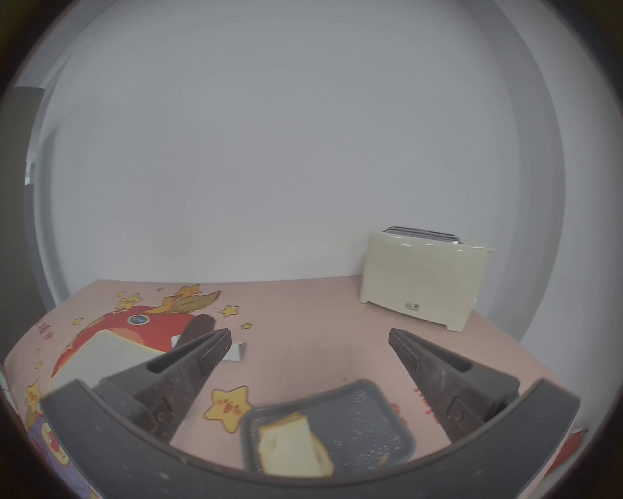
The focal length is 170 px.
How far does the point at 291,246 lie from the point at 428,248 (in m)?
0.31

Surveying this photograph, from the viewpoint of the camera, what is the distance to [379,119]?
1.219 feet

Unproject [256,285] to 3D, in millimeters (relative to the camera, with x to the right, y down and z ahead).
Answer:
(-143, 95, 426)

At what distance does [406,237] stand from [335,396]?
0.26 metres

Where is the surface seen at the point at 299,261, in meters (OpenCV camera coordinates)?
(-0.029, 0.032, 0.448)

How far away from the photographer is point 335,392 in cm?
15.8

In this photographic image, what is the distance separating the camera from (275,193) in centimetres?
39.5

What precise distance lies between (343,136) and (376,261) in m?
0.32

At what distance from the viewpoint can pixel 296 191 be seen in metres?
0.40

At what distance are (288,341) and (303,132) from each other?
45.1cm

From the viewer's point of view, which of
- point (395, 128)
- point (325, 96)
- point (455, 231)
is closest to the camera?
point (325, 96)

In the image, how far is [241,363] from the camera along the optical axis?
8.09 inches

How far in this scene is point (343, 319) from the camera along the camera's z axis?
30.4cm

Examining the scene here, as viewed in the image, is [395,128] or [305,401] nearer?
[305,401]

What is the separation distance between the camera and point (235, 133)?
0.34 metres

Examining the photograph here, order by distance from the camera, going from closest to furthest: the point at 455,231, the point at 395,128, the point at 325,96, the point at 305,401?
the point at 305,401
the point at 325,96
the point at 395,128
the point at 455,231

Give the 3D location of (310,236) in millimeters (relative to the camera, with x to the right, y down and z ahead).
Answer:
(0, -32, 435)

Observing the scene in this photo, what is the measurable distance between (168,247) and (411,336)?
55.3 cm

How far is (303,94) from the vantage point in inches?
13.11

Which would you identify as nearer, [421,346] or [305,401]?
[421,346]

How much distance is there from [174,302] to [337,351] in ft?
1.24

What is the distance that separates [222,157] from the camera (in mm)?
353

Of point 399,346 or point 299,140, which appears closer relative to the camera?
point 399,346
